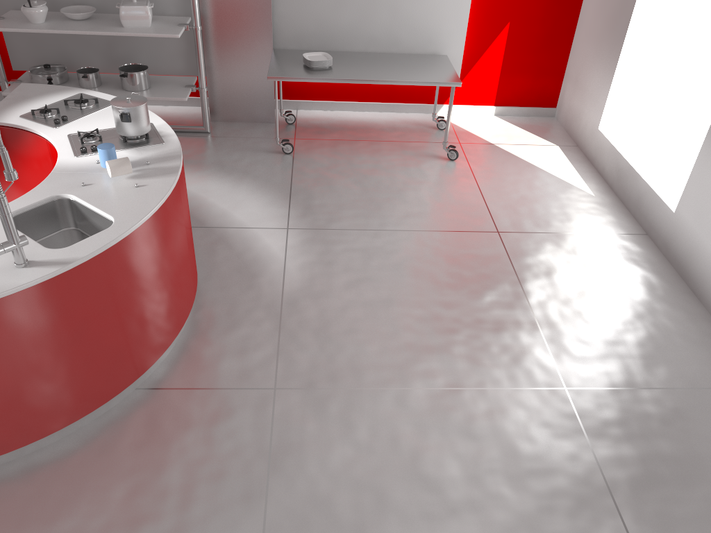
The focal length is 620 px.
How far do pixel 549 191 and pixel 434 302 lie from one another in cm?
182

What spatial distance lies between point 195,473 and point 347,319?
1243 mm

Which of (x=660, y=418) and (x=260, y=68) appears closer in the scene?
(x=660, y=418)

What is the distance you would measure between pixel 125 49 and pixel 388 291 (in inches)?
135

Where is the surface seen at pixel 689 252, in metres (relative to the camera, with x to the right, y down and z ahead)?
(2.16, -0.09, 3.98)

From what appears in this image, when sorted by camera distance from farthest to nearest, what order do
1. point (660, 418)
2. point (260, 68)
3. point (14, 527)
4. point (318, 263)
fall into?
point (260, 68)
point (318, 263)
point (660, 418)
point (14, 527)

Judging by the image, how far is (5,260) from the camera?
94.4 inches

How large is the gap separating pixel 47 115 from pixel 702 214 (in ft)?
13.0

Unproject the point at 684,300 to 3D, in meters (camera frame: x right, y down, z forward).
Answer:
(2.06, 0.21, 3.87)

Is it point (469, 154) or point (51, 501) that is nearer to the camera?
point (51, 501)

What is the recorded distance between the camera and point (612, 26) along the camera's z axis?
5048 millimetres

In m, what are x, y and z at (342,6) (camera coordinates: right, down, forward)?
(-0.11, -2.22, 5.27)

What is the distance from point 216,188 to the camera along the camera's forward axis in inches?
186

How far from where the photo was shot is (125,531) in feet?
8.03

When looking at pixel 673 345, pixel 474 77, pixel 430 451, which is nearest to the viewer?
pixel 430 451

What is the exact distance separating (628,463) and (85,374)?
2476 mm

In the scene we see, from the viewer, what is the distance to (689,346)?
351 cm

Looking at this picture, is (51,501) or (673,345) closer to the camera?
(51,501)

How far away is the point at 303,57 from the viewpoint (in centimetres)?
506

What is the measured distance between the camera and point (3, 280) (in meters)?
2.30

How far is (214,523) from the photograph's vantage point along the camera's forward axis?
2496mm

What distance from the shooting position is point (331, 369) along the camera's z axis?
3.23 m

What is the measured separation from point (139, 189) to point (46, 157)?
3.05 feet
